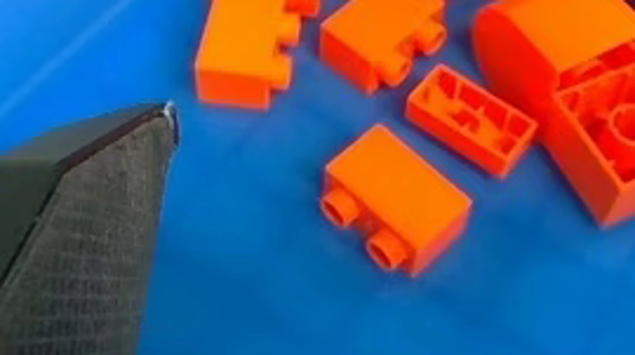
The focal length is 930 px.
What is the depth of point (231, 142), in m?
0.229
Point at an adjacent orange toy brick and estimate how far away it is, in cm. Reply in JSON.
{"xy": [386, 191], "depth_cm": 20.8}
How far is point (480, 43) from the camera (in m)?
0.243
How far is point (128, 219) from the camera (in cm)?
8.7
